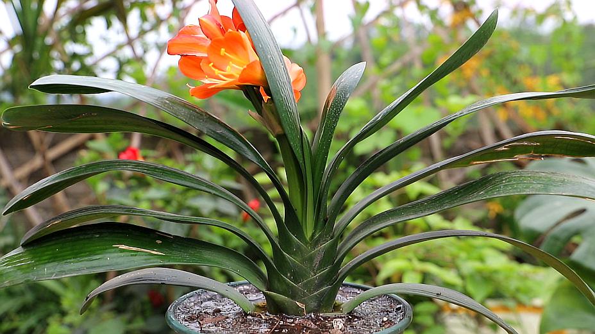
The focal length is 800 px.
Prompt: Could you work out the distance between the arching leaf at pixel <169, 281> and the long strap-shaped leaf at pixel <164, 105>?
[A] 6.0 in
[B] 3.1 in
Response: [A] 6.0 in

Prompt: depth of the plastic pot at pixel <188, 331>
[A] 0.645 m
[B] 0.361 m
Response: [A] 0.645 m

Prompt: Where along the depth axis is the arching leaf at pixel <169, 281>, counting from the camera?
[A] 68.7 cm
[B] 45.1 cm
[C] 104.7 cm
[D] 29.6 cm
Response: [A] 68.7 cm

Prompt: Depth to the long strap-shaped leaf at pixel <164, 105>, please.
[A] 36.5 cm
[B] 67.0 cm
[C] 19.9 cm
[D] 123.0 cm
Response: [B] 67.0 cm

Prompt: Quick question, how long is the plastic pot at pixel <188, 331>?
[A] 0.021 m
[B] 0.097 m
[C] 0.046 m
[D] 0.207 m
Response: [D] 0.207 m

